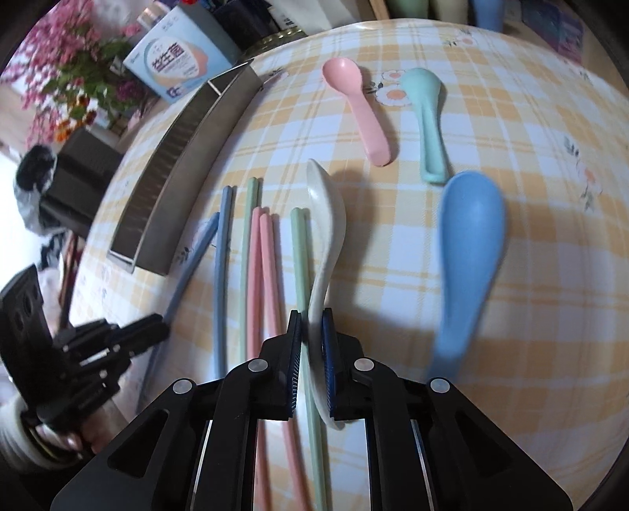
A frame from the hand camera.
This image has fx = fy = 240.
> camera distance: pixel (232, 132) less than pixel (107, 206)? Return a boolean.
true
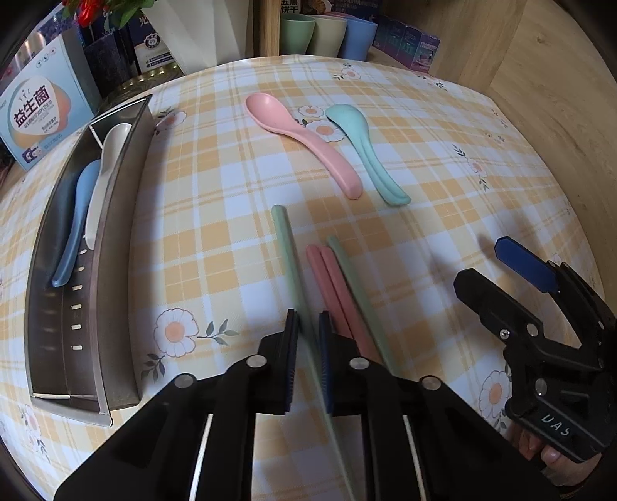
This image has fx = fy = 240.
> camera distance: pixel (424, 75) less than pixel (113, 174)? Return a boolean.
false
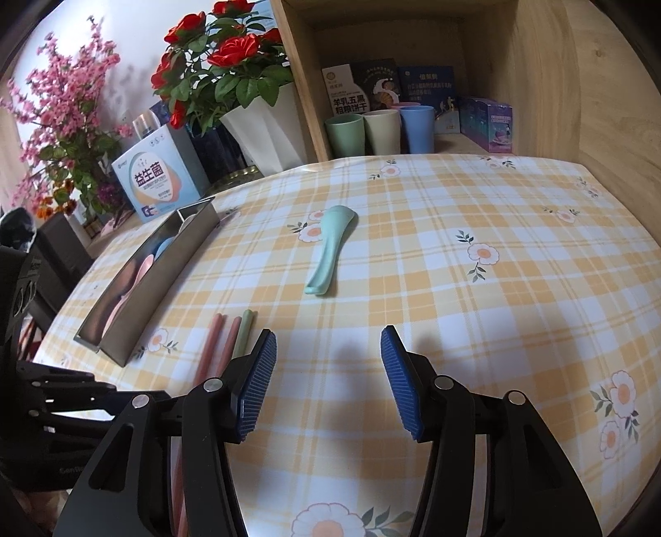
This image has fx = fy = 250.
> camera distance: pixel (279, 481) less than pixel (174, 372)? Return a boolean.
true
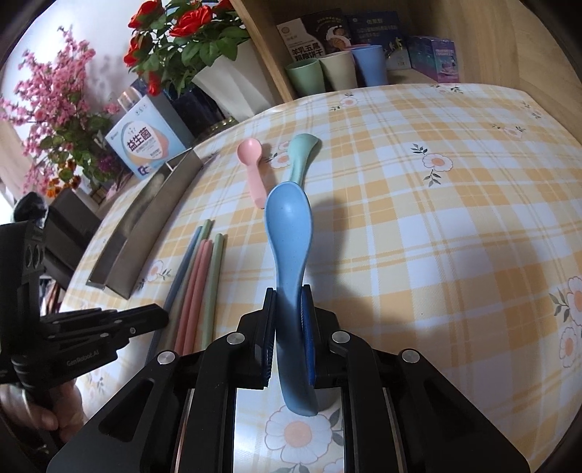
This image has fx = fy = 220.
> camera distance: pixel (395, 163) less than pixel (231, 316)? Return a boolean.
false
